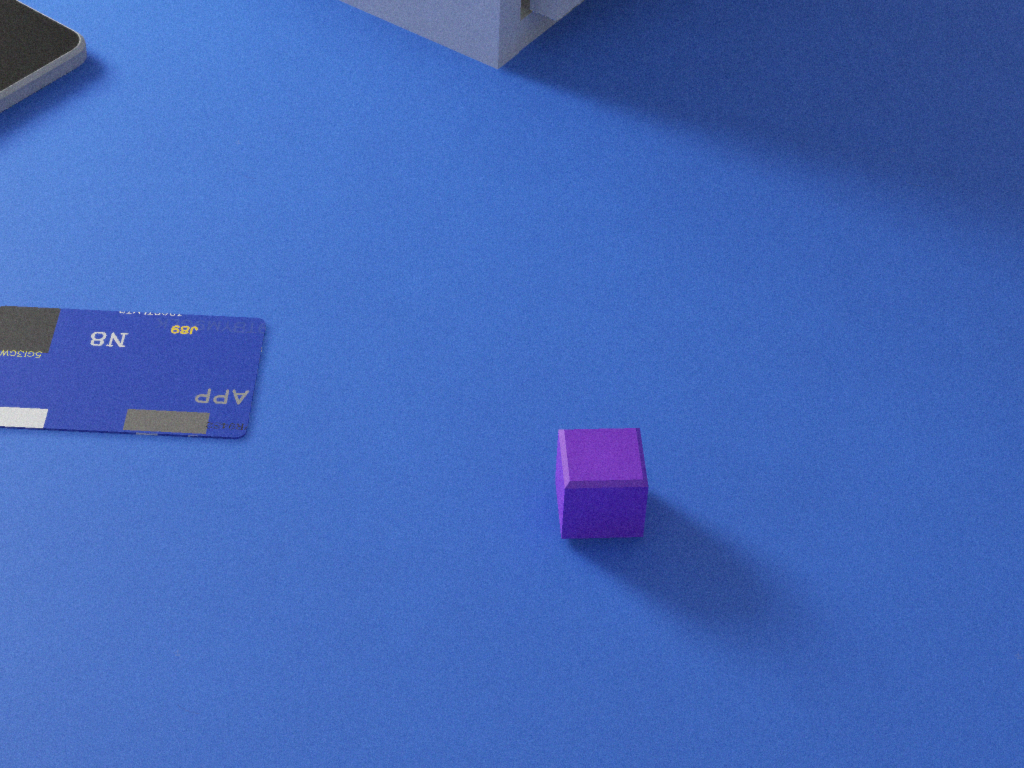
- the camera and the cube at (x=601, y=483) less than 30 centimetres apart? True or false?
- False.
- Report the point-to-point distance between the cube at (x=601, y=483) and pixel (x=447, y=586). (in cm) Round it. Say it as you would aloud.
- Five centimetres.
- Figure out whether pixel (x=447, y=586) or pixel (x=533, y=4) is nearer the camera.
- Pixel (x=447, y=586).
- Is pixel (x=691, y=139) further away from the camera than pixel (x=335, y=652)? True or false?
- True.
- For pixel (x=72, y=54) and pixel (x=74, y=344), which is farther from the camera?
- Pixel (x=72, y=54).
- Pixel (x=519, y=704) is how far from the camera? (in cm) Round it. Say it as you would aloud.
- Fifty-seven centimetres.
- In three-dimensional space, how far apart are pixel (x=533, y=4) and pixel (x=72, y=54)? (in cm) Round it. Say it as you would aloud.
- Seventeen centimetres.
